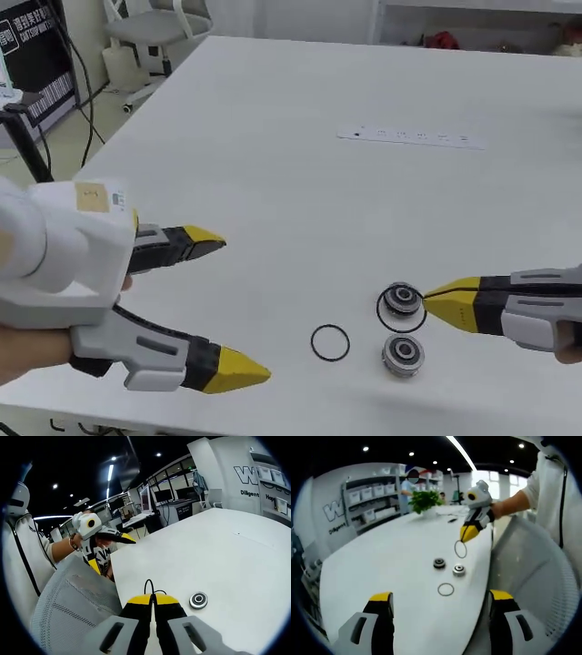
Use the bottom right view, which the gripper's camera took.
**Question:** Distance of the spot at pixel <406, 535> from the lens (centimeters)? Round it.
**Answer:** Approx. 60 centimeters.

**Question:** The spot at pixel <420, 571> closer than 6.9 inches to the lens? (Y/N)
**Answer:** N.

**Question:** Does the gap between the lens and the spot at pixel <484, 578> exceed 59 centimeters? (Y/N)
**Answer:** N.

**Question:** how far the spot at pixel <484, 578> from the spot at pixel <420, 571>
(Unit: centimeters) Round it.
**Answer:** Approx. 21 centimeters.

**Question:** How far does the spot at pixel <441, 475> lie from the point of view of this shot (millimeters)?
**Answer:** Approx. 3852 millimeters.

